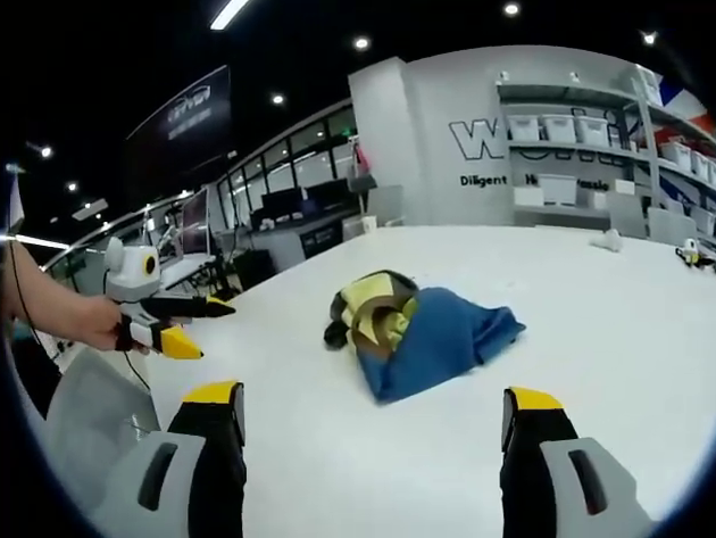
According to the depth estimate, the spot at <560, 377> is 0.19 m from the camera.
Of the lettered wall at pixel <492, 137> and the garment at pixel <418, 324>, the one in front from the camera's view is the garment.
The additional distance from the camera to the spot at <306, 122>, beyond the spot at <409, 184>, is 1.17 m.
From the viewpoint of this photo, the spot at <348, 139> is 3.52 m away.
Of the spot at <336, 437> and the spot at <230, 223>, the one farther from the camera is the spot at <230, 223>.
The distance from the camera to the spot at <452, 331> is 0.28 m.
